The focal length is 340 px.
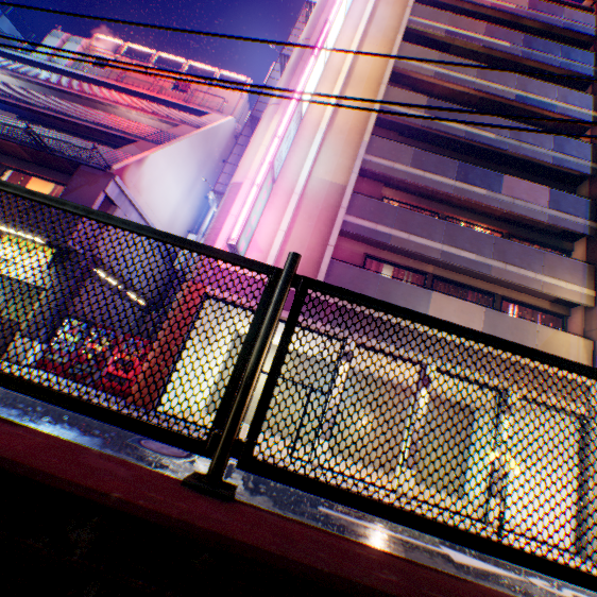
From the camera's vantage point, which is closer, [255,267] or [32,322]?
[255,267]

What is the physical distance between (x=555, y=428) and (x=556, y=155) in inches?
457

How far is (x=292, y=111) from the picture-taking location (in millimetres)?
12919

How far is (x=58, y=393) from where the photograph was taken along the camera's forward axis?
197cm

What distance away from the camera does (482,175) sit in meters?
14.1

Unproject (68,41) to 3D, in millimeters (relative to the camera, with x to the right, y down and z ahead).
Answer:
(-15894, -17846, 23510)

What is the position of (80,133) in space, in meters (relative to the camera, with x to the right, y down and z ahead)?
(-10.80, -8.25, 17.01)

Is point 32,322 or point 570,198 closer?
point 32,322

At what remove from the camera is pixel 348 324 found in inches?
482

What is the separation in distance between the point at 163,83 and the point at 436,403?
27.1m

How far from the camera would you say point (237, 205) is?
518 inches

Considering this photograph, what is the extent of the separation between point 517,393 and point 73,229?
638 inches

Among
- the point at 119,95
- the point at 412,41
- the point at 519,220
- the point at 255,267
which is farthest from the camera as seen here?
the point at 119,95

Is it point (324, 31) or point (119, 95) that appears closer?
point (324, 31)

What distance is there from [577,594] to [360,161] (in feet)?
46.1

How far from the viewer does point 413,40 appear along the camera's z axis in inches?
717

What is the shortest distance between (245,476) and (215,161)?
18.4 meters

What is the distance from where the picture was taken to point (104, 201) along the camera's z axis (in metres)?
13.9

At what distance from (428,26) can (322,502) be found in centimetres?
2160

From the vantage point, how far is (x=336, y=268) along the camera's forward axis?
12.7 meters

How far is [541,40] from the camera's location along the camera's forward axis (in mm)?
16671

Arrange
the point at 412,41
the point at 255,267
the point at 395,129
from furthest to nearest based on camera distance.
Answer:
the point at 412,41
the point at 395,129
the point at 255,267

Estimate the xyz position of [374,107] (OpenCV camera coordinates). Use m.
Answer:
(3.44, -8.62, 14.82)
